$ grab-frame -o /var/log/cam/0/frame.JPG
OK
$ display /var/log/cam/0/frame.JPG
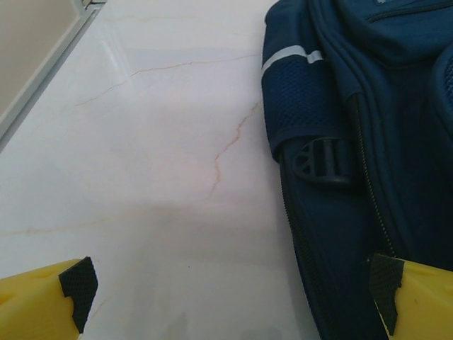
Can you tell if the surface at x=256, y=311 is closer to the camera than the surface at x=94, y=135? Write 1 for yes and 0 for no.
1

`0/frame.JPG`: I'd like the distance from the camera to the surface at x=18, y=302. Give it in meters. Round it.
0.07

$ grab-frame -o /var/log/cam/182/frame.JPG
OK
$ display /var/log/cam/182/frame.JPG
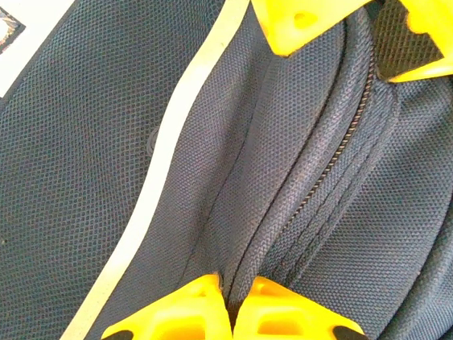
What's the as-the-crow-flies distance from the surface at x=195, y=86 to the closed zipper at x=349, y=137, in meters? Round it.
0.05

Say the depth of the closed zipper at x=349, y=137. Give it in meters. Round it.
0.08

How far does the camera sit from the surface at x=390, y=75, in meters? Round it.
0.08

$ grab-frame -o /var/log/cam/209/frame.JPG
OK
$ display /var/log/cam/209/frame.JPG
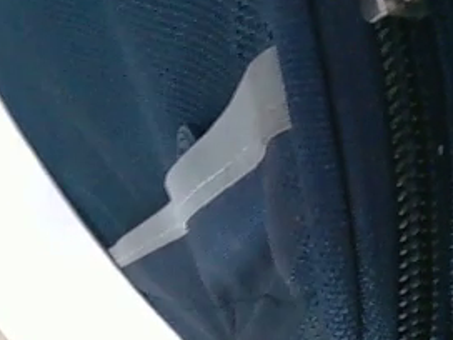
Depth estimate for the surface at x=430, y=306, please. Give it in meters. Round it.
0.08

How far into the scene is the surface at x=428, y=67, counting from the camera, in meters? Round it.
0.07

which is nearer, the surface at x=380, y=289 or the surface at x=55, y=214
surface at x=380, y=289

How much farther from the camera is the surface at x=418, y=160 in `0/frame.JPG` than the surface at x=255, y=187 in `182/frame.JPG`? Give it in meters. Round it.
0.06

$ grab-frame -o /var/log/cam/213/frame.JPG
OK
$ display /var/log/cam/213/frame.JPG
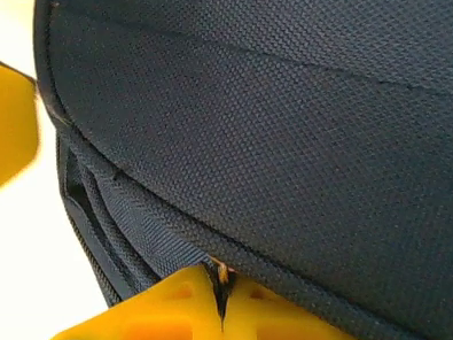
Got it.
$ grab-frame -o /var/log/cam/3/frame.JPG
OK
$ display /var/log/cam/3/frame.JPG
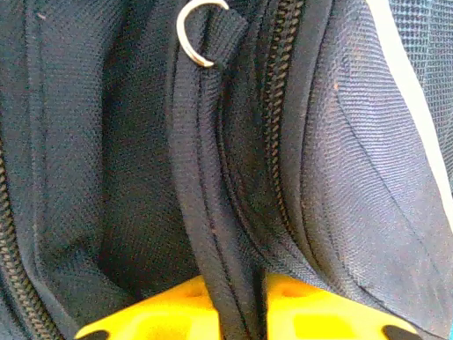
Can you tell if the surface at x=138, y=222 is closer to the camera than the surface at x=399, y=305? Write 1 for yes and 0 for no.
1

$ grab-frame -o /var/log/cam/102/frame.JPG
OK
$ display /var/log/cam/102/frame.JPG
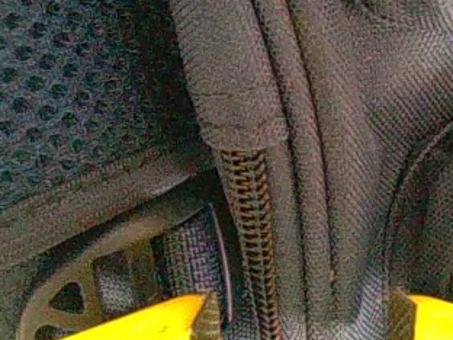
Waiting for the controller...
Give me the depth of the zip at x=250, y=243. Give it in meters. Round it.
0.09

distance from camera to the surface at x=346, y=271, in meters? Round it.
0.09

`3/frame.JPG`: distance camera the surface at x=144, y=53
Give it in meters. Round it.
0.09

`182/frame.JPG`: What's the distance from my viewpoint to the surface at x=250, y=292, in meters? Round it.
0.08

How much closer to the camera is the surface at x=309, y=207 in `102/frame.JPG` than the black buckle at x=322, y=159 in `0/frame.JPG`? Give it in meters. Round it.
0.07

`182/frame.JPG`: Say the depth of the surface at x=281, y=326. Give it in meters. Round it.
0.07

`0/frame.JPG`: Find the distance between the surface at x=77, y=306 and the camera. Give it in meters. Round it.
0.09

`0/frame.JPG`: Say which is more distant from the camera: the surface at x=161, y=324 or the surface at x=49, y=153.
surface at x=49, y=153

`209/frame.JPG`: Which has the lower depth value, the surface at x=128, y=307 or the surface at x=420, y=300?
surface at x=420, y=300

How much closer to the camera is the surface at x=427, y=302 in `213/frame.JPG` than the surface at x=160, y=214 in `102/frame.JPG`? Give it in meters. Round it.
0.03

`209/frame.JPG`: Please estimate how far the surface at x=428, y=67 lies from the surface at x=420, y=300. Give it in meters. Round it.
0.03

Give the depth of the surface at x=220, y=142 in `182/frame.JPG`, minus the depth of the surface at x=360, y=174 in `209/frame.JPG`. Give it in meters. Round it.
0.03

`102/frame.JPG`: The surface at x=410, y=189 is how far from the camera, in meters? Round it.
0.10

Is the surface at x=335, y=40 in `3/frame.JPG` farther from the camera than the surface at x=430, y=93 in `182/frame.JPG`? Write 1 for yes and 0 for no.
0

